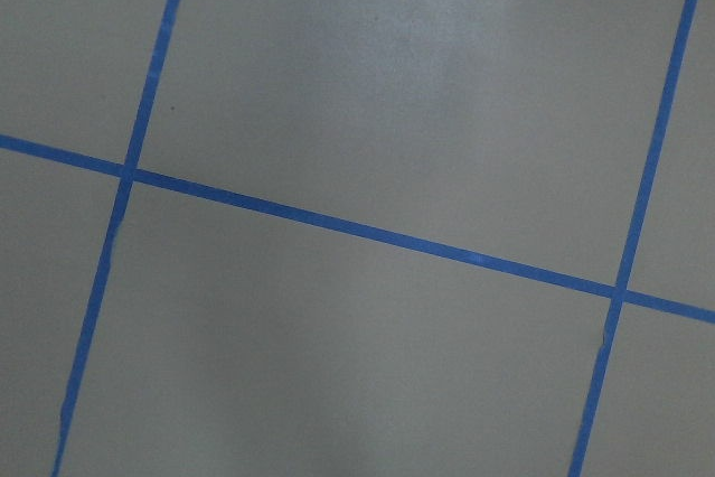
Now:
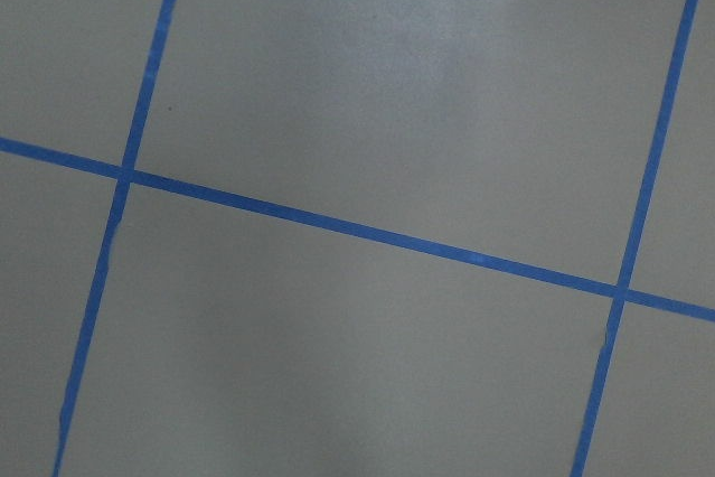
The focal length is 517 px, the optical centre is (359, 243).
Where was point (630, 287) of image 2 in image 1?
[628, 288]
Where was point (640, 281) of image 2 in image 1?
[638, 282]
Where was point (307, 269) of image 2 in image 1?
[307, 268]
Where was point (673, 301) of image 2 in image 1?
[670, 302]
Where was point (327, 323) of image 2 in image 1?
[327, 321]
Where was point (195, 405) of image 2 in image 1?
[195, 403]
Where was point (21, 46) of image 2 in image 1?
[25, 45]
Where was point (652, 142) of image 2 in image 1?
[651, 144]
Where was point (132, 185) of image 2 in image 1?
[135, 183]
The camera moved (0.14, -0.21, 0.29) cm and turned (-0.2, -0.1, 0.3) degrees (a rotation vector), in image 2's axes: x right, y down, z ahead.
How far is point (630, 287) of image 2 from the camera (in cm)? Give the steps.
Match in image 1: (628, 288)
Lens distortion: small
Without the rotation = (628, 288) rotated by (0.2, 0.1, -0.3) degrees = (629, 285)
Shift in y = 285 - 287 = -2 px, too small to triangulate
Depth: about 41.6 cm
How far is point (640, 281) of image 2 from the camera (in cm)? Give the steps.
Match in image 1: (638, 282)
Lens distortion: small
Without the rotation = (638, 282) rotated by (0.2, 0.1, -0.3) degrees = (639, 279)
Shift in y = 279 - 281 = -2 px, too small to triangulate
Depth: about 41.6 cm
